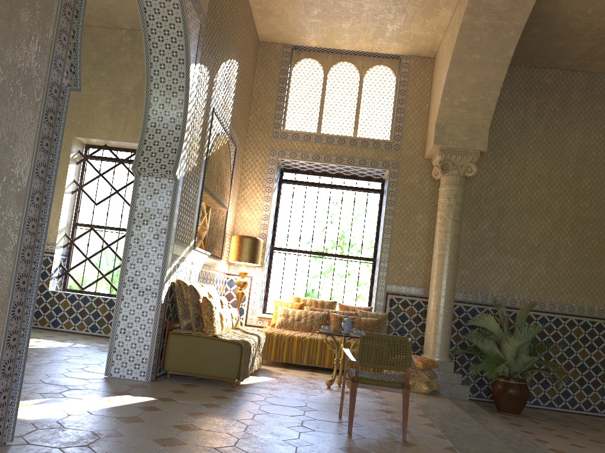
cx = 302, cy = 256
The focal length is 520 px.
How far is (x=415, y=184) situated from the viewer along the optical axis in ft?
42.5

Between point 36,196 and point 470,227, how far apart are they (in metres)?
10.5

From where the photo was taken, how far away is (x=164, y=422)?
5.69m

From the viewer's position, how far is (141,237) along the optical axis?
8.03 metres

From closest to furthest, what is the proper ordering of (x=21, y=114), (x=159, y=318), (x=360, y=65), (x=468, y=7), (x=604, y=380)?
1. (x=21, y=114)
2. (x=159, y=318)
3. (x=468, y=7)
4. (x=604, y=380)
5. (x=360, y=65)

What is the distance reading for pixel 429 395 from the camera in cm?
995

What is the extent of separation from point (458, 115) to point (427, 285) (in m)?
4.02

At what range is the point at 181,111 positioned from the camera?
815cm

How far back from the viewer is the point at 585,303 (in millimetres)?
12489

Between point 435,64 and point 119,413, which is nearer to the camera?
point 119,413

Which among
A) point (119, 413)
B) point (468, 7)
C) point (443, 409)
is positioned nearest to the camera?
point (119, 413)

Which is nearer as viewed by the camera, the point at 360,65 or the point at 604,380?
the point at 604,380

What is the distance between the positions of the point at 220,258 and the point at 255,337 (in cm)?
280

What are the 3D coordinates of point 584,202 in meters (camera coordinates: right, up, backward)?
(6.86, 1.29, -12.71)

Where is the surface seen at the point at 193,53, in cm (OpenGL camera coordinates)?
(-171, 316, -818)

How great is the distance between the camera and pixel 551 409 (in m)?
12.3

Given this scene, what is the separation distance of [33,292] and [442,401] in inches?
287

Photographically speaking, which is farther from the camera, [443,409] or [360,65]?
[360,65]

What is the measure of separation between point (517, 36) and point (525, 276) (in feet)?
18.0

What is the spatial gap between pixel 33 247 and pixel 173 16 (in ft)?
15.2

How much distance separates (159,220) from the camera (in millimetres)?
8038

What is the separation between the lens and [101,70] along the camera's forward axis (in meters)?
13.6

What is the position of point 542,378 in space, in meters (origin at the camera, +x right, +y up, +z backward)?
(5.67, -2.92, -12.38)
